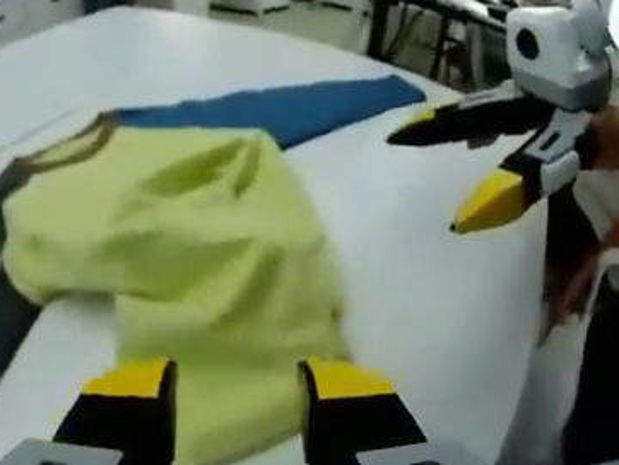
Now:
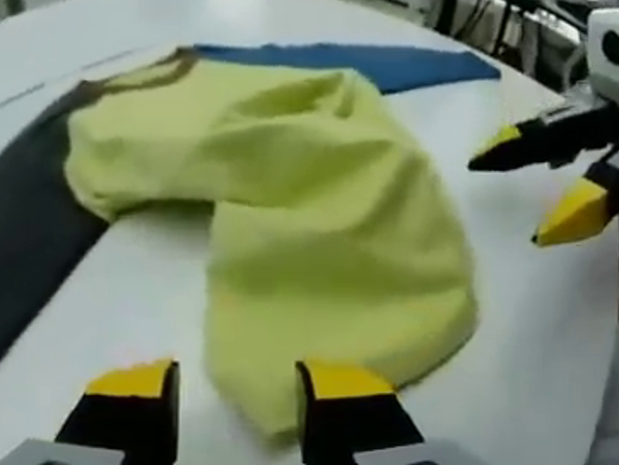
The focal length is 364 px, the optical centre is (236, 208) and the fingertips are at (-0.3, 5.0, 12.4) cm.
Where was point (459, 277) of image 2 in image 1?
[321, 347]
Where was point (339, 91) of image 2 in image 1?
[240, 158]
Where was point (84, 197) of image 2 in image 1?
[20, 284]
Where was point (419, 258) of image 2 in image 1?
[285, 336]
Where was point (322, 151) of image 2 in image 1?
[205, 241]
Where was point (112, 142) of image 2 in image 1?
[39, 229]
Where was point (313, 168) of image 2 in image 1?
[202, 254]
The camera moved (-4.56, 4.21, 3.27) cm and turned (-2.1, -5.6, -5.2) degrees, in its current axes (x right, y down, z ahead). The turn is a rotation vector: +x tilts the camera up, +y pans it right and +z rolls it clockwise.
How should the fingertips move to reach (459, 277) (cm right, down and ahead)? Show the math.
In image 1: (321, 347)
Lens distortion: too large to triangulate
Estimated depth ≈ 15.0 cm
Right of the camera ≈ 10.8 cm
Down from the camera ≈ 3.4 cm
Offset = (right, down, depth) - fingertips = (10.8, 3.4, 15.0) - (-0.3, 5.0, 12.4) = (11.1, -1.6, 2.6) cm
Between the fingers? no
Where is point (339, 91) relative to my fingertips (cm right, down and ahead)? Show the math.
In image 1: (240, 158)
Lens distortion: too large to triangulate
Estimated depth ≈ 29.6 cm
Right of the camera ≈ 8.9 cm
Down from the camera ≈ -10.2 cm
Offset = (right, down, depth) - fingertips = (8.9, -10.2, 29.6) - (-0.3, 5.0, 12.4) = (9.2, -15.2, 17.2) cm
Between the fingers? no
